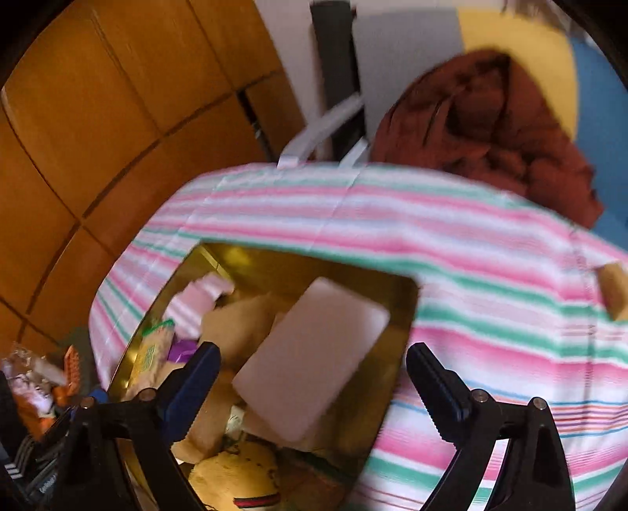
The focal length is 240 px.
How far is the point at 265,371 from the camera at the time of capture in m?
0.140

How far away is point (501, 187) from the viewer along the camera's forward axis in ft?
1.273

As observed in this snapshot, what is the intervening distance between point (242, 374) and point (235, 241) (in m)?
0.251

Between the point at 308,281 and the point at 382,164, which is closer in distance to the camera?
the point at 308,281

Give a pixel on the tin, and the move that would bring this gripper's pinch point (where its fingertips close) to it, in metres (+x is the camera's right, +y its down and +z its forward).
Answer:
[345,275], offset (0.027, -0.036, 0.075)

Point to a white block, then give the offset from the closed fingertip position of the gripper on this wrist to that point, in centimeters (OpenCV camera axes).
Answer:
(314, 358), offset (0.0, 1.2, 0.7)

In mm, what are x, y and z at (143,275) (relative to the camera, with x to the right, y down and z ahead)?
(-338, 0, 400)

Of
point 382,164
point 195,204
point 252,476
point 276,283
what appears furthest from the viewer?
point 382,164

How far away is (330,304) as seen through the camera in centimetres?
15.4

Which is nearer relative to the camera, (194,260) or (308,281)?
(308,281)

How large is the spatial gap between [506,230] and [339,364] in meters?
0.245

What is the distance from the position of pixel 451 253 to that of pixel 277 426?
0.728 ft

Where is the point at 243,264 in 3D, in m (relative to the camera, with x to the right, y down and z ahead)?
(-0.085, -0.013, 0.288)

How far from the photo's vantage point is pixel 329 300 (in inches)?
6.15

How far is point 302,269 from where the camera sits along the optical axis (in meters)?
0.232

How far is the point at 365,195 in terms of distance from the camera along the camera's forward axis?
12.31 inches

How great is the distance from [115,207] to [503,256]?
91.5 cm

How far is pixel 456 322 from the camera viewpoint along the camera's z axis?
0.580 ft

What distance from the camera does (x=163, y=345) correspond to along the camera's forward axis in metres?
0.205
